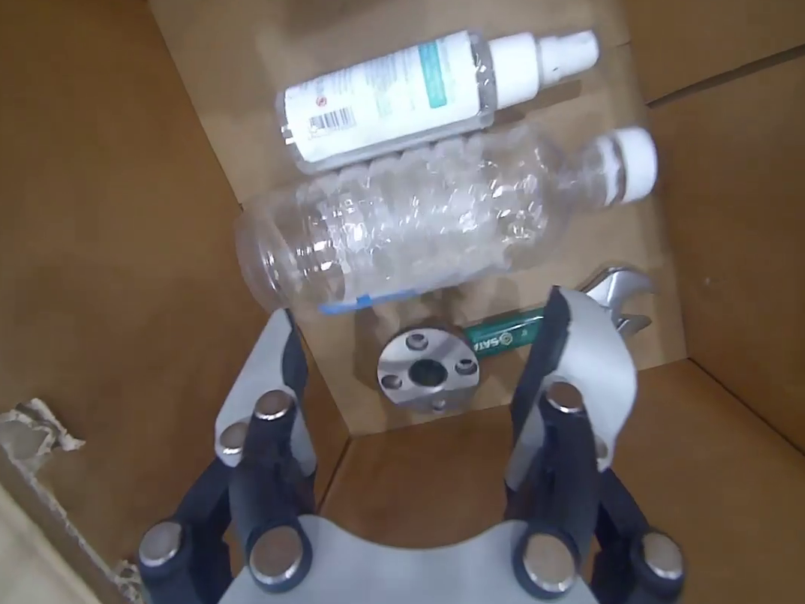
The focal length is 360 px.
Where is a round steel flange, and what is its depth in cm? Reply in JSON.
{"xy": [427, 373], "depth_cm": 19.9}
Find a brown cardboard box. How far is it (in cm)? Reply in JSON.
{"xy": [67, 190], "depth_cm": 12.1}
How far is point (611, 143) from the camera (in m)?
0.15
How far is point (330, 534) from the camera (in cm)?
6.1
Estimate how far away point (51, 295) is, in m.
0.11
